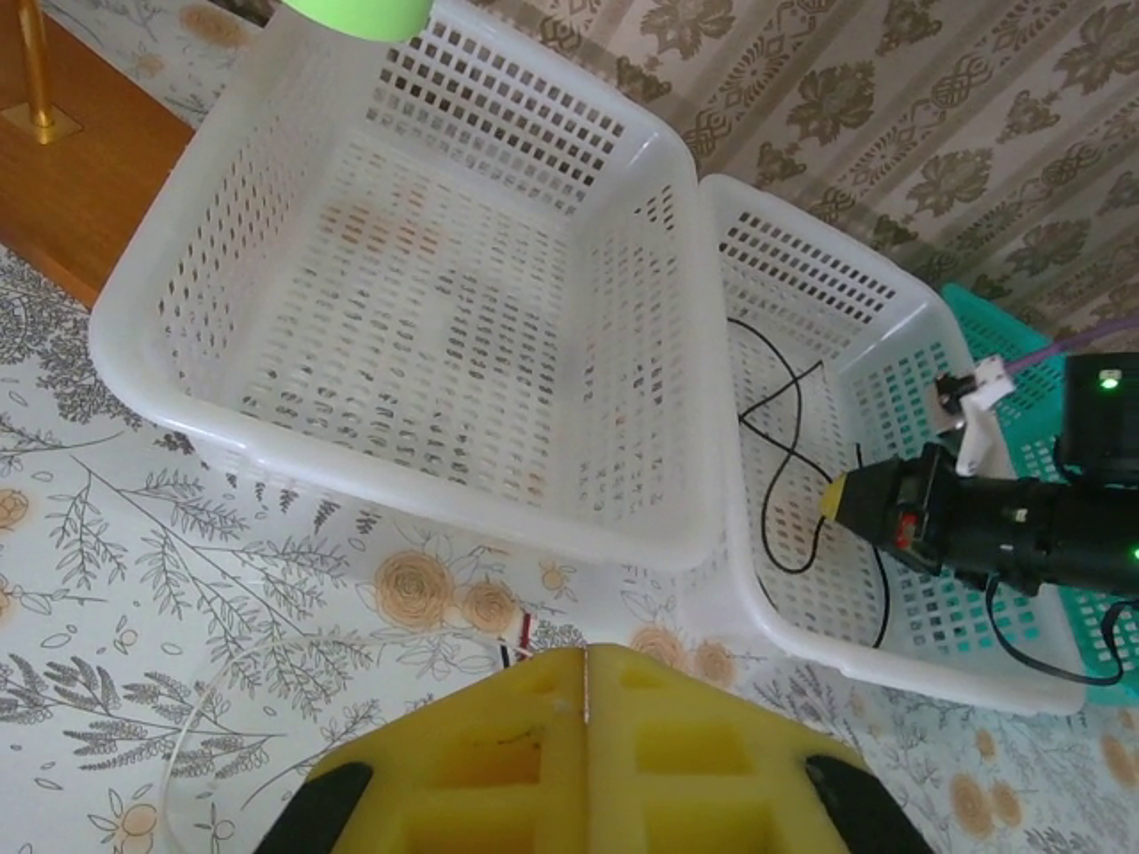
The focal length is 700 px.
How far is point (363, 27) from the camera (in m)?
0.27
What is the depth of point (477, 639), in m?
0.35
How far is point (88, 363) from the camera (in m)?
0.32
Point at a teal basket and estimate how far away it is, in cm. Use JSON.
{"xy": [1029, 417], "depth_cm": 73.2}
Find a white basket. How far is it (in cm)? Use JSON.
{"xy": [410, 283], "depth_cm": 43.6}
